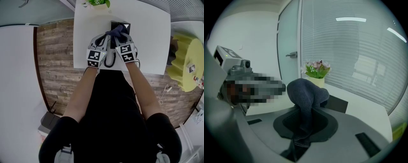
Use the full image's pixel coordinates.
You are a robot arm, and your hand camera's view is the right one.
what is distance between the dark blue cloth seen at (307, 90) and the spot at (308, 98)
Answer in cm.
1.8 cm.
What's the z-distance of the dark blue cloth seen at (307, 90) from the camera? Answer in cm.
10.1 cm.
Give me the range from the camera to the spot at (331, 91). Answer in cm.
30.4 cm.
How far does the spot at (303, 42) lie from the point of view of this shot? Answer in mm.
436 mm.
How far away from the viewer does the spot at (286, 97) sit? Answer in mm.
252 mm.
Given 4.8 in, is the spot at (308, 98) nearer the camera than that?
Yes.
